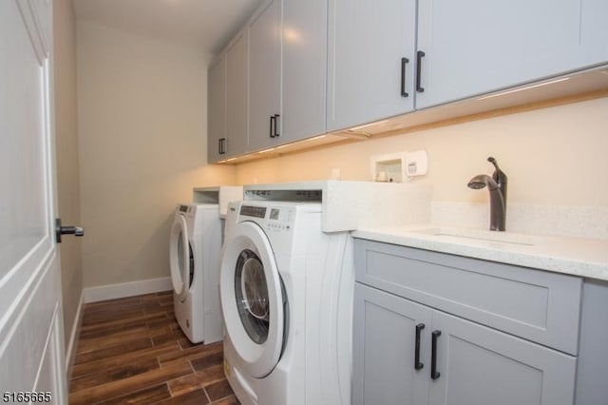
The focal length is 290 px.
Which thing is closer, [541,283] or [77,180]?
[541,283]

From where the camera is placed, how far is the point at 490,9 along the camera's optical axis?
0.93m

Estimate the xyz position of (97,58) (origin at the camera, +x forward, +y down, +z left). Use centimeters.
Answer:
(267, -134, 192)

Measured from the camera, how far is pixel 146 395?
1.48 metres

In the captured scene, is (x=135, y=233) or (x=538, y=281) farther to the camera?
(x=135, y=233)

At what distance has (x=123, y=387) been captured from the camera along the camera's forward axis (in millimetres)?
1548

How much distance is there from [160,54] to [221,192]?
6.29 feet

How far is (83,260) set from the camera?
2.67 m

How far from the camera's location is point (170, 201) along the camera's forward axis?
3.07 metres

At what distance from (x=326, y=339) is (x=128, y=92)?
296 centimetres

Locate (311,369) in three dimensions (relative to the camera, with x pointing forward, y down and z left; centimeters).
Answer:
(113, 65, -3)

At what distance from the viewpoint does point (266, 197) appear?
1731 mm

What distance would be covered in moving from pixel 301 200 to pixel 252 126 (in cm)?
97

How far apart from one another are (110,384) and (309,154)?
1929mm

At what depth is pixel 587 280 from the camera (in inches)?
25.8

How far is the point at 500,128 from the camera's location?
4.03 ft

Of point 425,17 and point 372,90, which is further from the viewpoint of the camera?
point 372,90

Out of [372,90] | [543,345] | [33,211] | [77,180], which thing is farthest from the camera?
[77,180]

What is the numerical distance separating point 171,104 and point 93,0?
985mm

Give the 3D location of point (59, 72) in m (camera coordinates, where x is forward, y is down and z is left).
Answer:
(1.65, -0.75, 1.41)

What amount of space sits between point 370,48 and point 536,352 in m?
1.25

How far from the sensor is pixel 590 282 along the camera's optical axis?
2.14 ft

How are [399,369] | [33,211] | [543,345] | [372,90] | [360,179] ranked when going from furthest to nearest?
[360,179] → [372,90] → [399,369] → [543,345] → [33,211]
